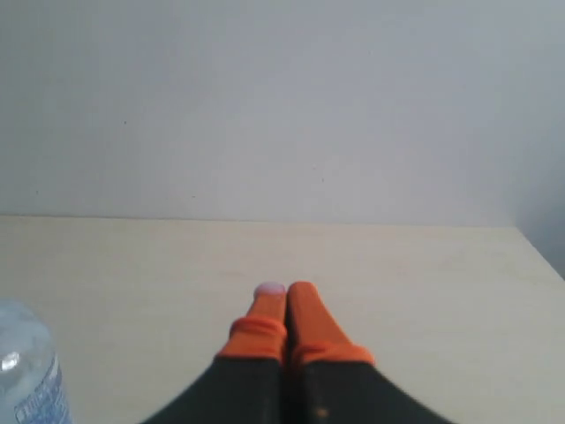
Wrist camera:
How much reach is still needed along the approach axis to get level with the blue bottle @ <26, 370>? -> That'd be 117 mm.
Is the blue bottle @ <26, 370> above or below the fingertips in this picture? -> In the picture, the blue bottle @ <26, 370> is below the fingertips.
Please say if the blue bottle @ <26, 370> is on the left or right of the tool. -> Left, no doubt.
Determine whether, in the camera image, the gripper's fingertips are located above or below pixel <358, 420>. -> In the camera image, the gripper's fingertips are above pixel <358, 420>.
